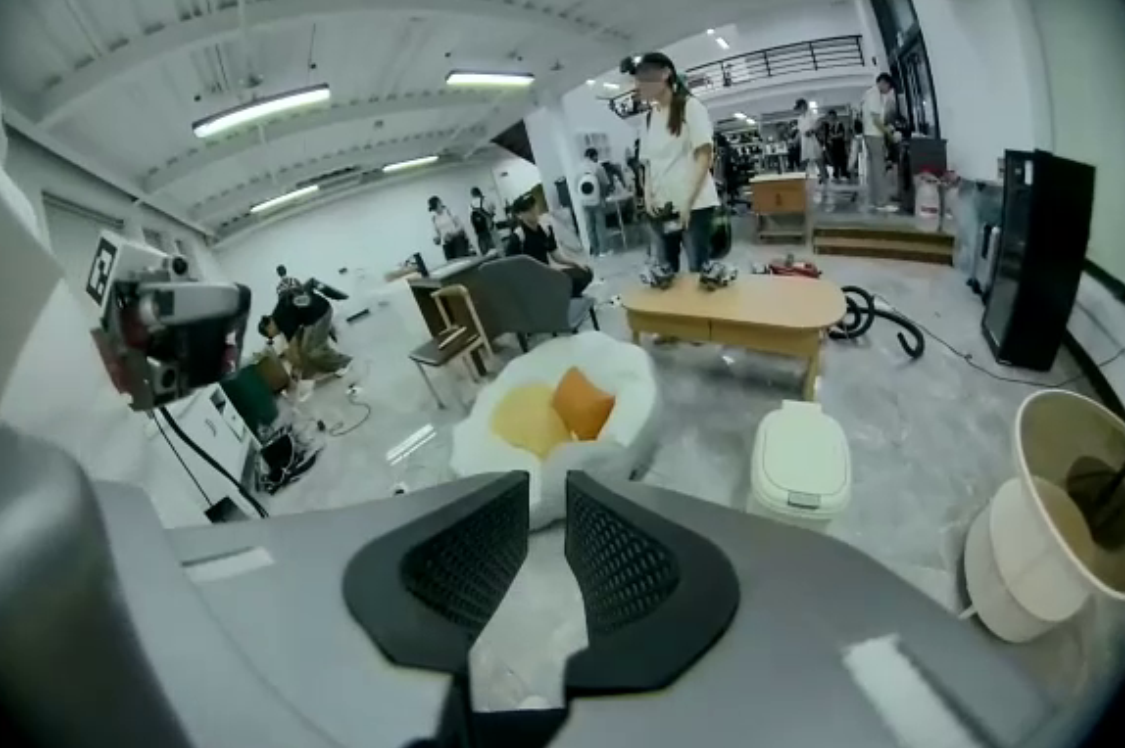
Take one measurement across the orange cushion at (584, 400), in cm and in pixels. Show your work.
Real size ≈ 17.4 cm
Edge pixels: (566, 424), (595, 387)
Size in the image = √((595 − 566)² + (424 − 387)²) = 47 px
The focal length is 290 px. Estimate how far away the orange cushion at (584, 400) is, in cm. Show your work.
Distance from the camera = focal length × real size ÷ size in the image = 290 × 17.4 ÷ 47 = 107.4 cm
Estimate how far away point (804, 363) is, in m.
1.229
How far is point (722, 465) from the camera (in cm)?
95.6
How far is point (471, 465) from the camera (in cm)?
102.9
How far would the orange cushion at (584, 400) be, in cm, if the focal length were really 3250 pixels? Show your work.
Distance from the camera = focal length × real size ÷ size in the image = 3250 × 17.4 ÷ 47 = 1203.2 cm
